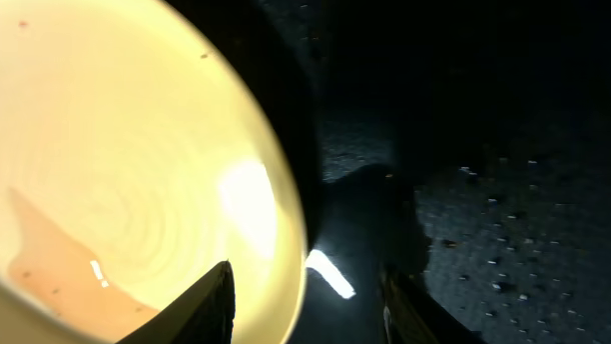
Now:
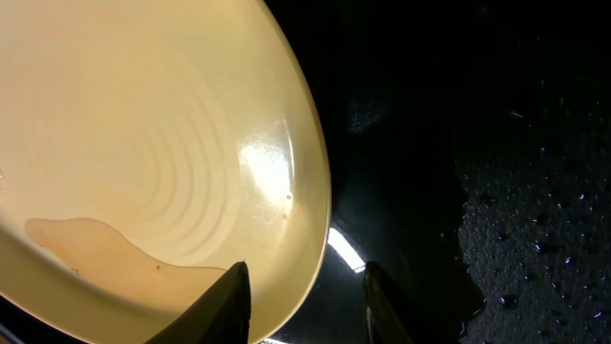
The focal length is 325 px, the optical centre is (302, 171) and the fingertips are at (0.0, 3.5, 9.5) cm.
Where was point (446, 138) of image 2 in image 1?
[408, 190]
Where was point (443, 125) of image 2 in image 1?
[405, 179]
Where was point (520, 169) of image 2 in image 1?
[474, 217]
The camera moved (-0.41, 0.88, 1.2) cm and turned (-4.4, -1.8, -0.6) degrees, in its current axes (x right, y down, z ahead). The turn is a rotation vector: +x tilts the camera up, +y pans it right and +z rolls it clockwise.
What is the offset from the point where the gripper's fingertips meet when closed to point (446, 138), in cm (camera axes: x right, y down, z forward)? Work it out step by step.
Match in image 1: (408, 190)
Lens distortion: small
With the camera's turn undone = (408, 190) rotated by (4.4, 1.8, 0.6) degrees = (419, 166)
Disparity in y = 166 - 138 = 28 px
Pixels from centre = 166 - 171 = -5 px
Depth = (focal length * move down - pixels from centre * move ahead) / disparity = (325 * 0.88 - (-5) * 1.2) / 28 = (286 - (-6)) / 28 = 292 / 28 = 10.4 cm
Right of the camera = (x - centre x) * depth / focal length = (446 - 302) * 10.4 / 325 = 4.6 cm
Down from the camera = (y - centre y) * depth / focal length = (138 - 171) * 10.4 / 325 = -1.1 cm
Offset = (right, down, depth) - fingertips = (4.6, -1.1, 10.4) - (0.0, 3.5, 9.5) = (4.6, -4.6, 0.9) cm
Between the fingers? no
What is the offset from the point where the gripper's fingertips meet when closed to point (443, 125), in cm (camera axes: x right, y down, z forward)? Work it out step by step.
Match in image 1: (405, 179)
Lens distortion: small
With the camera's turn undone = (405, 179) rotated by (4.4, 1.8, 0.6) degrees = (416, 155)
Disparity in y = 155 - 125 = 30 px
Pixels from centre = 155 - 171 = -16 px
Depth = (focal length * move down - pixels from centre * move ahead) / disparity = (325 * 0.88 - (-16) * 1.2) / 30 = (286 - (-19.2)) / 30 = 305.2 / 30 = 10.2 cm
Right of the camera = (x - centre x) * depth / focal length = (443 - 302) * 10.2 / 325 = 4.4 cm
Down from the camera = (y - centre y) * depth / focal length = (125 - 171) * 10.2 / 325 = -1.4 cm
Offset = (right, down, depth) - fingertips = (4.4, -1.4, 10.2) - (0.0, 3.5, 9.5) = (4.4, -4.9, 0.7) cm
Between the fingers? no
